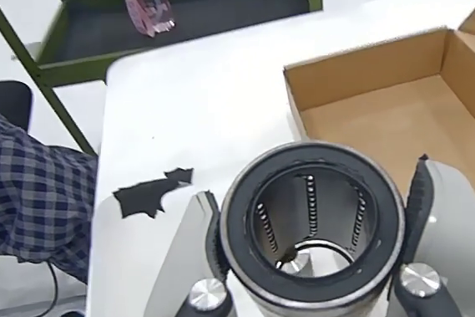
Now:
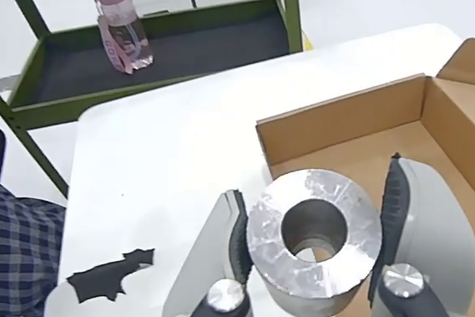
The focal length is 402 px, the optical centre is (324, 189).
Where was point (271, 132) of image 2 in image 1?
[298, 78]
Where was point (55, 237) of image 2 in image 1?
[87, 182]
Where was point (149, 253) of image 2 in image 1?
[189, 172]
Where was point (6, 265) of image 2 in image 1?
[42, 202]
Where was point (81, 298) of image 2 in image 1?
[124, 213]
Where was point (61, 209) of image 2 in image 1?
[91, 157]
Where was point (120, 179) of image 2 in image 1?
[151, 123]
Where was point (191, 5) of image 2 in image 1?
out of view
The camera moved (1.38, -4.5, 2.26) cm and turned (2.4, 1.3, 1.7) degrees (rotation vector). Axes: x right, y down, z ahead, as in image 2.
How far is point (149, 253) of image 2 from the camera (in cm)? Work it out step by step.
Match in image 1: (189, 172)
Lens distortion: small
Corrected for the turn = (189, 172) rotated by (-2.4, -1.3, -1.7) degrees = (179, 193)
Shift in y = 193 - 253 = -60 px
Pixels from centre = 193 - 189 = 4 px
Depth = (focal length * move down - pixels from centre * move ahead) / shift = (402 * (-4.5) - 4 * 2.26) / (-60) = (-1809 - 9.04) / (-60) = -1818.04 / (-60) = 30.3 cm
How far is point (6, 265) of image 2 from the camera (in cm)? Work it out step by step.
Match in image 1: (42, 202)
Lens distortion: too large to triangulate
Depth by eye ≈ 45.9 cm
